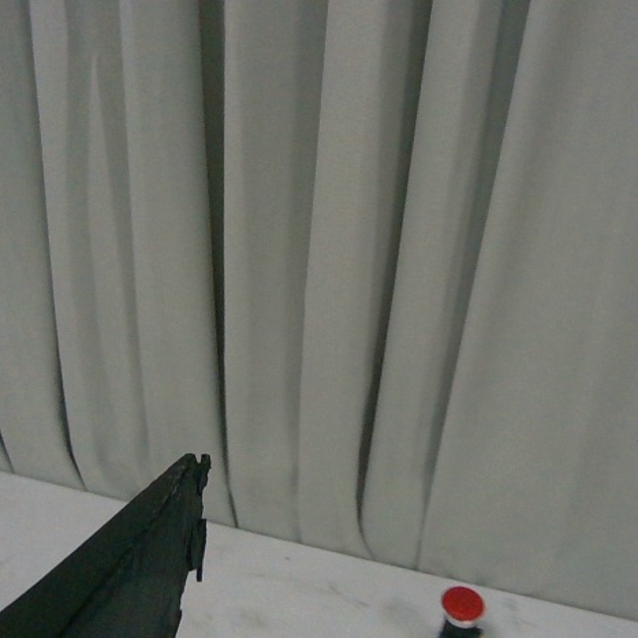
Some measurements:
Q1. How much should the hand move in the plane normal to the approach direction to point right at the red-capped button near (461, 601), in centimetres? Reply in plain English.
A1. The in-plane displacement from the gripper axis to the red-capped button near (461, 601) amounts to 8.1 cm right and 37.8 cm down.

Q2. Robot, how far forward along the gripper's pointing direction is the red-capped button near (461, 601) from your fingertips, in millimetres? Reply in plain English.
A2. Depth-wise, along the approach, the red-capped button near (461, 601) lies in front of the fingers by 223 mm.

